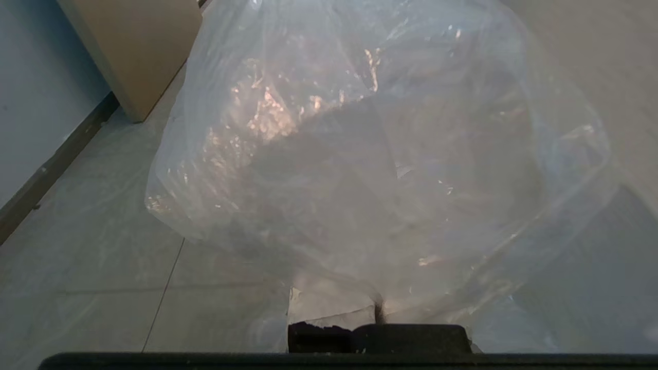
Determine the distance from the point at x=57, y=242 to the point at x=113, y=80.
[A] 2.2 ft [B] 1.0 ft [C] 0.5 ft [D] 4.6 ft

[A] 2.2 ft

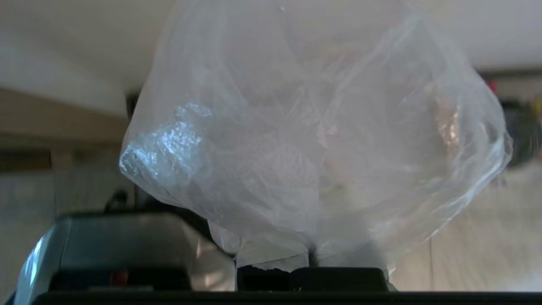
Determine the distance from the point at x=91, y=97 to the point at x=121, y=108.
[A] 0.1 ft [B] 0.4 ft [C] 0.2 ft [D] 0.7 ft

[B] 0.4 ft

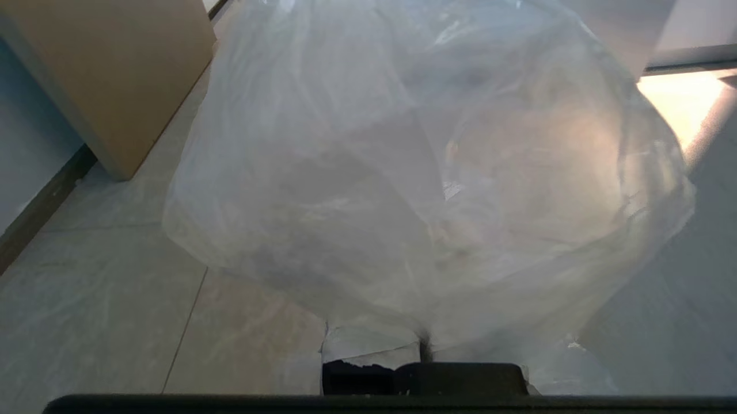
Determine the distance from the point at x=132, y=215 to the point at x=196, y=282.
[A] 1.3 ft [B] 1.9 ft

[A] 1.3 ft

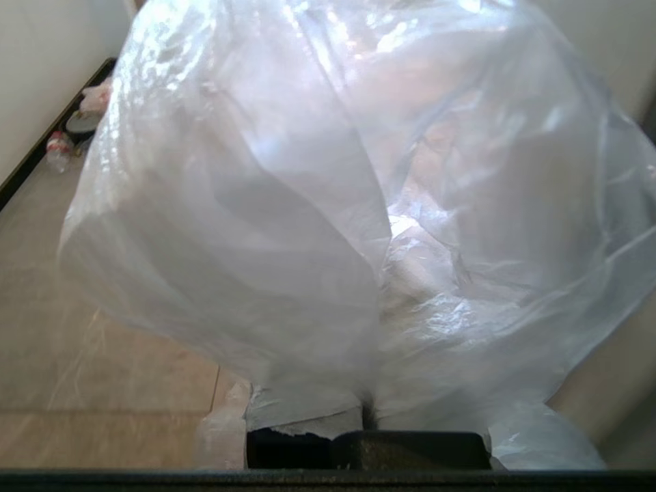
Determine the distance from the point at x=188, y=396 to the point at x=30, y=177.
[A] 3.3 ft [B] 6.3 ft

[A] 3.3 ft

